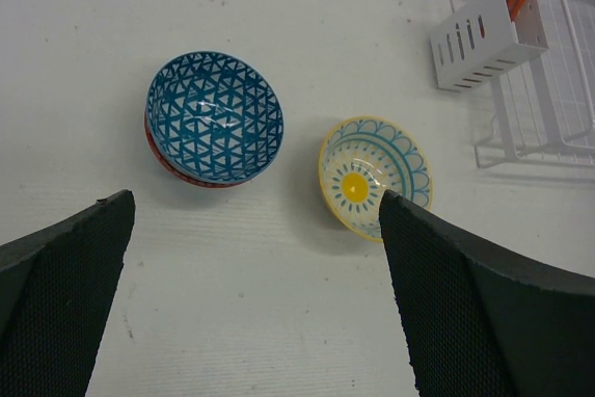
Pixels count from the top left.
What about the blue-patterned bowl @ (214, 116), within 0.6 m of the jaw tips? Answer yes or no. Yes.
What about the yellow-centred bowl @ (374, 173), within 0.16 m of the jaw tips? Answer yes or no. No.
